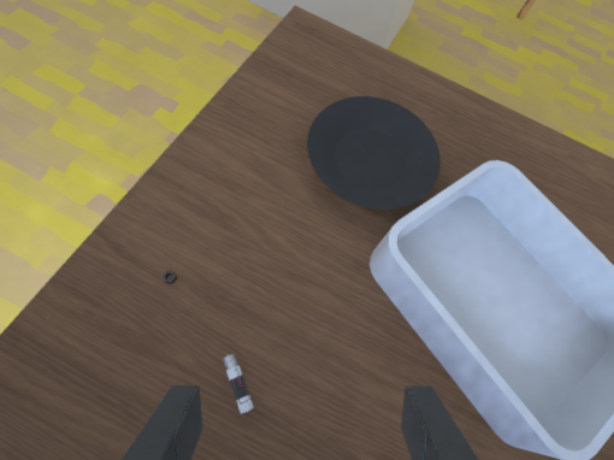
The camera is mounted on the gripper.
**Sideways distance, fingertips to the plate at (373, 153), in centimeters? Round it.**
7 cm right.

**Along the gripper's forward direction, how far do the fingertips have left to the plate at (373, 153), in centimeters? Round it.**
Around 29 cm.

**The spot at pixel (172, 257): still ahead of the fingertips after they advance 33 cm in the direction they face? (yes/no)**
No.

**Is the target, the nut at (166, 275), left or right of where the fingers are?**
Left.

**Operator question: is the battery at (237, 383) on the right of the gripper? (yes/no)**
No.

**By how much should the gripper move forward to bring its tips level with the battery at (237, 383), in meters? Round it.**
Around 0.14 m.

